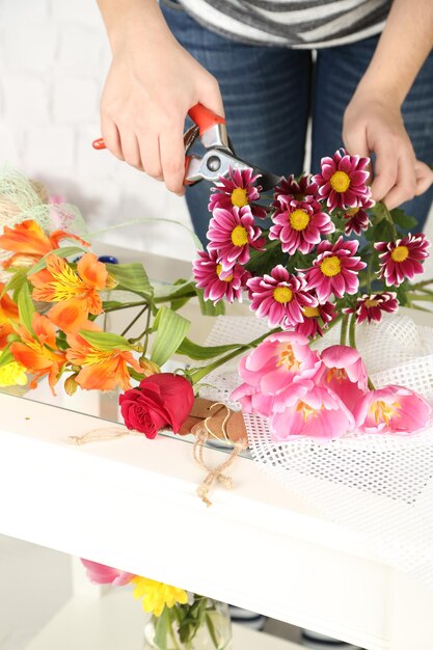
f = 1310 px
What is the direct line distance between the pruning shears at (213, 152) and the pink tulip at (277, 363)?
Around 9.4 inches.
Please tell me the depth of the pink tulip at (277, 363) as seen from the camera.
Around 45.6 inches.
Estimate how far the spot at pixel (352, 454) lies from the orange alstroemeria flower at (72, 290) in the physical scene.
Around 11.5 inches.
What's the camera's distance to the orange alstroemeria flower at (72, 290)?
Around 46.1 inches.
